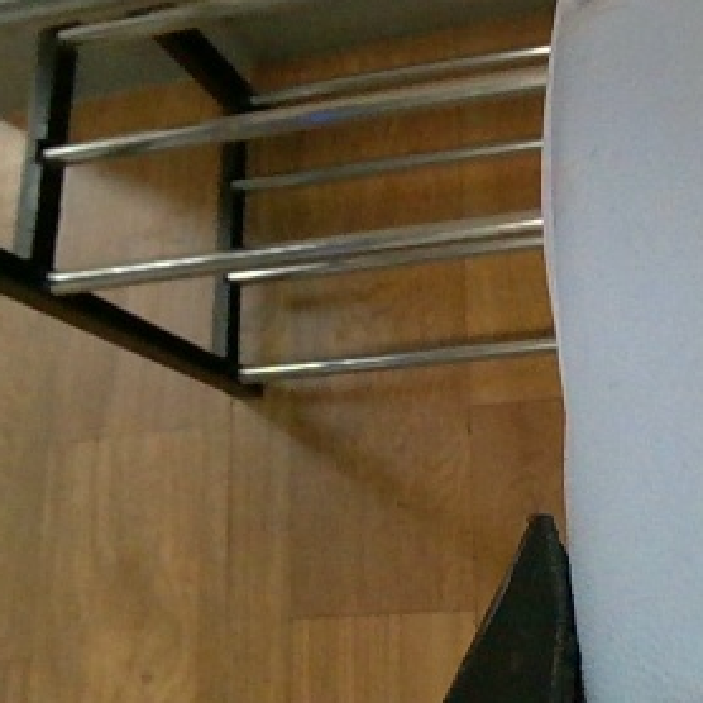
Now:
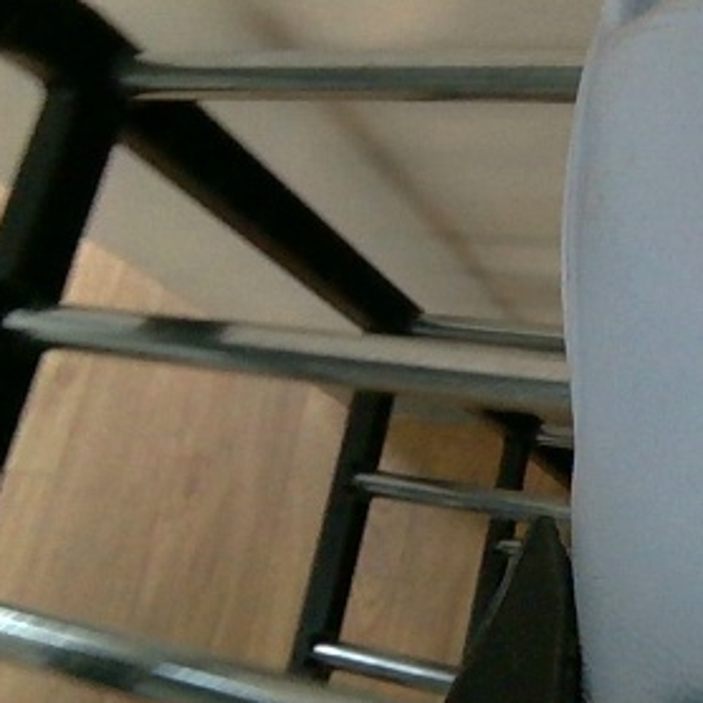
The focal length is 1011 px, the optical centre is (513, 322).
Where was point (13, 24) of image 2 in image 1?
out of view
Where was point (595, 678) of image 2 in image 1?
on the gripper
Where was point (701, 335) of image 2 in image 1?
moved
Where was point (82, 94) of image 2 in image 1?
out of view
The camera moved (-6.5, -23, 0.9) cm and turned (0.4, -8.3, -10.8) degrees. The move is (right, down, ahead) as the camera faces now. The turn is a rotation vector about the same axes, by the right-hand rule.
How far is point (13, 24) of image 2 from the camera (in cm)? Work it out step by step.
In image 1: out of view, so can't triangulate
Depth ~ 18.6 cm
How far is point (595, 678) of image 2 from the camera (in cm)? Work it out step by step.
In image 1: it moves with the camera, so can't triangulate
Depth ~ 7.4 cm
